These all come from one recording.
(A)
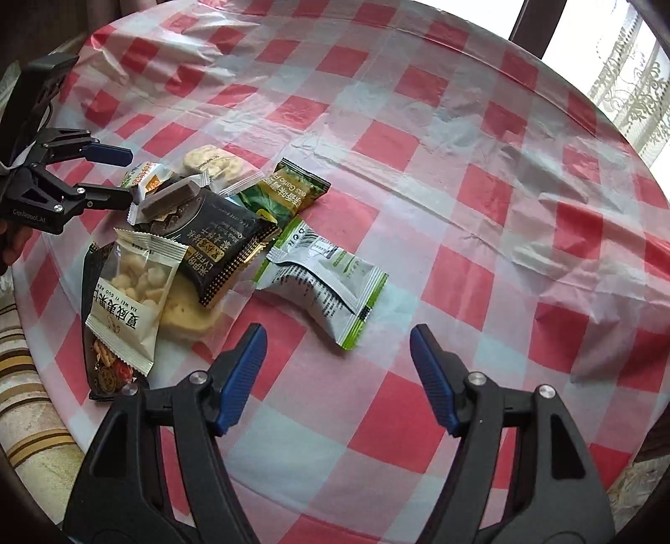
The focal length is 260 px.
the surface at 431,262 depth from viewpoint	18.8 cm
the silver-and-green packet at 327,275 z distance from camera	14.8 cm
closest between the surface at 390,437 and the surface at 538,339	the surface at 390,437
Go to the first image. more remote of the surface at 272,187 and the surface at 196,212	the surface at 272,187
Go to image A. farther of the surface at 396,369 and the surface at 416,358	the surface at 396,369
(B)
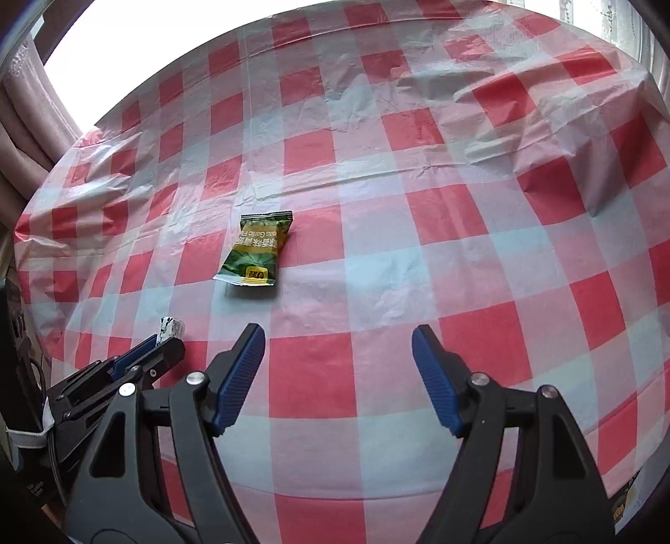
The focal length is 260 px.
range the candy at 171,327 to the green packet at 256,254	9.0 cm
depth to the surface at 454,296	15.6 cm
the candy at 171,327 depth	15.9 cm
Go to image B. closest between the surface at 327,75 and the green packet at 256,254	the green packet at 256,254
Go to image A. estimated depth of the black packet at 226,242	13.5 cm
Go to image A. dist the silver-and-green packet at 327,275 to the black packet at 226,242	6.1 cm
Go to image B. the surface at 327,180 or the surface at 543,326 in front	the surface at 543,326
